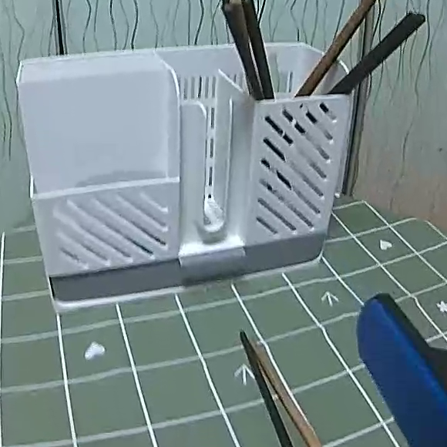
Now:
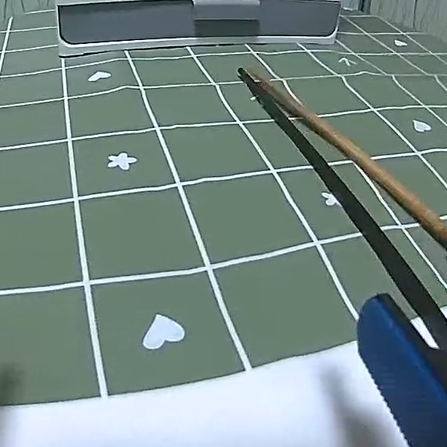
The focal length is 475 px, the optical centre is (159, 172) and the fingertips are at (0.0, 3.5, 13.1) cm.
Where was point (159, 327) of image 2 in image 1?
out of view
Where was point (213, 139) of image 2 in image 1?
[198, 437]
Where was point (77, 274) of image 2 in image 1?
out of view
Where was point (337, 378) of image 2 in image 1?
out of view
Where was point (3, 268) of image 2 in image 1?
out of view
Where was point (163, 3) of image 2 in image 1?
[151, 265]
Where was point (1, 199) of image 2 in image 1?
out of view
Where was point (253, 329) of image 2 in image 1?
out of view
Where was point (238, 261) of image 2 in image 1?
out of view
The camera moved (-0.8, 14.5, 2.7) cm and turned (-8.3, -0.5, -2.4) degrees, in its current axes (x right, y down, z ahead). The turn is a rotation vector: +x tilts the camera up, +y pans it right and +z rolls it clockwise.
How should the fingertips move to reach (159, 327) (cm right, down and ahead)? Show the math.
Match in image 1: out of view, so can't triangulate
Depth ≈ 16.4 cm
Right of the camera ≈ 0.0 cm
Down from the camera ≈ 5.6 cm
Offset = (right, down, depth) − fingertips = (0.0, 5.6, 16.4) − (0.0, 3.5, 13.1) = (0.0, 2.1, 3.3) cm
Between the fingers? no
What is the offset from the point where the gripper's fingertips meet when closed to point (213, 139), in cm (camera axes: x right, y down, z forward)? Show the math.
Match in image 1: (198, 437)
Lens distortion: too large to triangulate
Depth ≈ 25.8 cm
Right of the camera = (x − centre x) × depth / focal length = (213 − 159) × 25.8 / 475 = 2.9 cm
Down from the camera = (y − centre y) × depth / focal length = (139 − 172) × 25.8 / 475 = -1.8 cm
Offset = (right, down, depth) − fingertips = (2.9, -1.8, 25.8) − (0.0, 3.5, 13.1) = (2.9, -5.3, 12.7) cm
Between the fingers? no
